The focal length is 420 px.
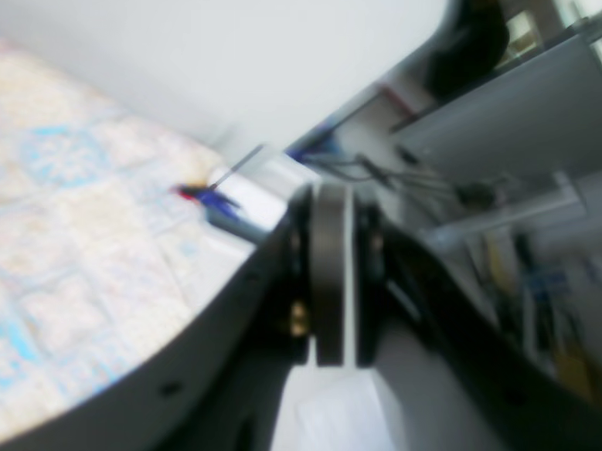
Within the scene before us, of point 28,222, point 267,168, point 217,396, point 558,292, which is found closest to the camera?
point 217,396

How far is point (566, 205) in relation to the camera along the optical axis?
0.945 metres

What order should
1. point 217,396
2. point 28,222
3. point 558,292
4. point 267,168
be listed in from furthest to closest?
point 558,292
point 267,168
point 28,222
point 217,396

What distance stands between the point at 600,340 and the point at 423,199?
95.3cm

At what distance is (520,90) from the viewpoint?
2.371 ft

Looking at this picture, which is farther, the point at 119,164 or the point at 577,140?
the point at 577,140

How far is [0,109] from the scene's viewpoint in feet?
1.834

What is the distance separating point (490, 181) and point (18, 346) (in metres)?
0.940

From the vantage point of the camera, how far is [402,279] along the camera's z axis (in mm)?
82

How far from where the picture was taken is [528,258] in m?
1.618

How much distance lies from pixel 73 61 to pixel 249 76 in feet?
0.758

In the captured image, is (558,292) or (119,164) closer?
(119,164)

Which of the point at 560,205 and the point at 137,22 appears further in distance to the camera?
the point at 560,205

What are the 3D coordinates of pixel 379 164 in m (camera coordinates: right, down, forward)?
(0.218, -0.165, 1.147)

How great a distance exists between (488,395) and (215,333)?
4.2 cm

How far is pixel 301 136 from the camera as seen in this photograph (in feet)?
2.202

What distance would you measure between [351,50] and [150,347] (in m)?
0.458

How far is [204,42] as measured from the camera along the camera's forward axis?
0.550 m

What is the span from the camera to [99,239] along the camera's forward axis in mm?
574

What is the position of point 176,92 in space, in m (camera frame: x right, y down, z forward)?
(-0.173, -0.188, 0.623)

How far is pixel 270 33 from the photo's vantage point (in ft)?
1.737

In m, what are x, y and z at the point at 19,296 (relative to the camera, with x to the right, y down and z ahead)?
(-0.307, 0.079, 0.492)

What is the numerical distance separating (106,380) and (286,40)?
0.463m
